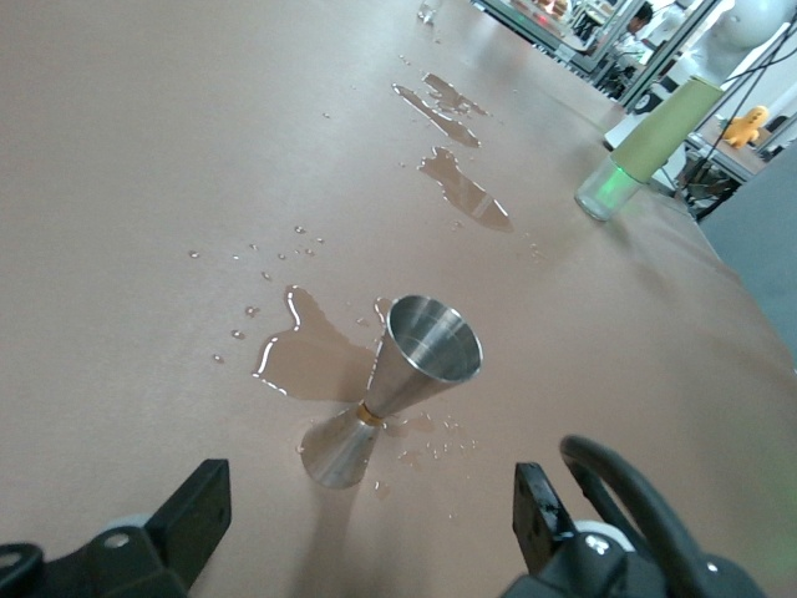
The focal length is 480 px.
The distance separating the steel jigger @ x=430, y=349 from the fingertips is 8.4 centimeters.
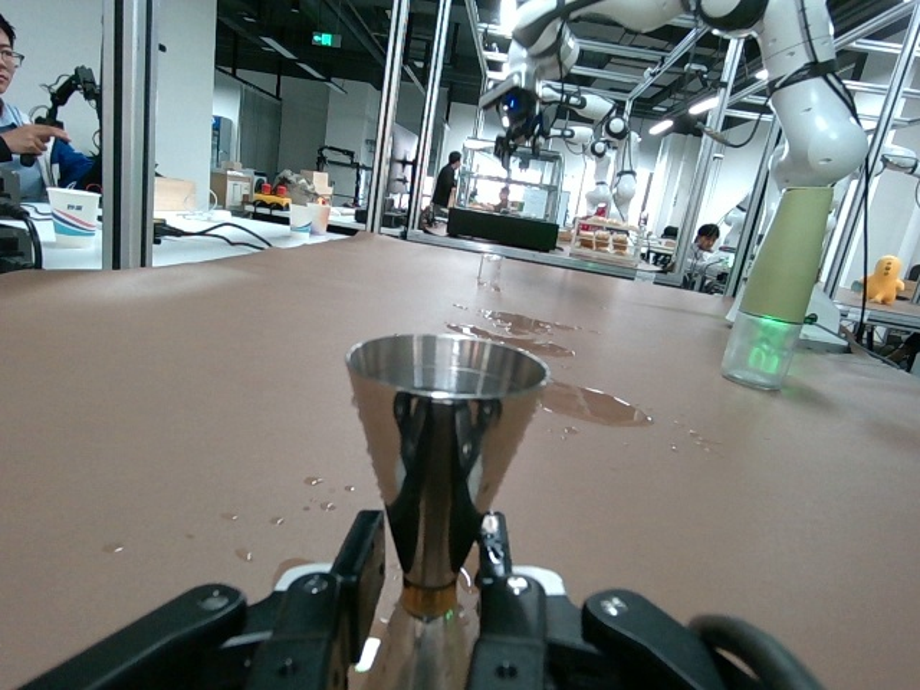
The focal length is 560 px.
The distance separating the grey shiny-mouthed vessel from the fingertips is 8.0 centimeters.
